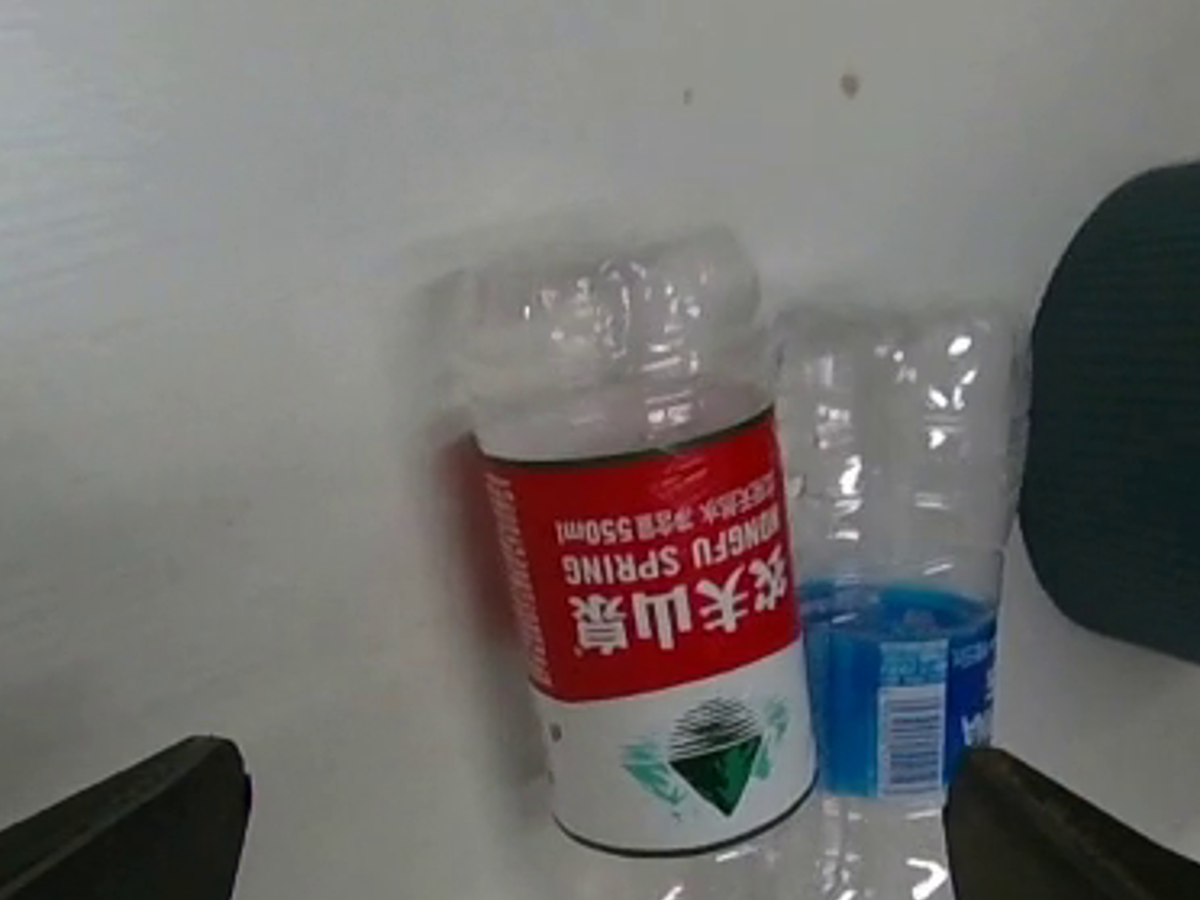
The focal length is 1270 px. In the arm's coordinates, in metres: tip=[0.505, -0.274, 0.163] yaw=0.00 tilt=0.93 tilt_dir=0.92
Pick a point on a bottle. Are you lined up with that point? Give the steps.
Bottle: at (611, 359)
Where the gripper would land if lowered vertically: (195, 611)
Error right in the image ≈ 0.065 m
Error up in the image ≈ 0.048 m
Image right, in the arm's axes = (cos(yaw), sin(yaw)) = (cos(0.00), sin(0.00)) = (1.000, 0.000)
Image up, in the arm's axes = (-sin(yaw), cos(yaw)) = (0.000, 1.000)
Move = error right × image right + error up × image up = 0.065 × (1.000, 0.000) + 0.048 × (0.000, 1.000) = (0.065, 0.048) m
Goal = tip + move = (0.505, -0.274) + (0.065, 0.048) = (0.570, -0.226) m
Length of the move = √(0.065² + 0.048²) = 0.081 m
Lined up (within 0.02 m)? 0.081 ≥ 0.02, so no
